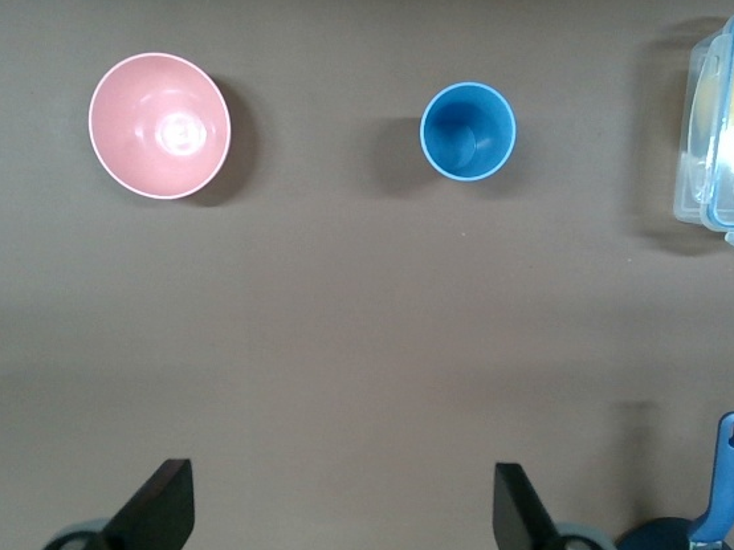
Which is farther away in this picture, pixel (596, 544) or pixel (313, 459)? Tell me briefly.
Pixel (313, 459), it's more distant.
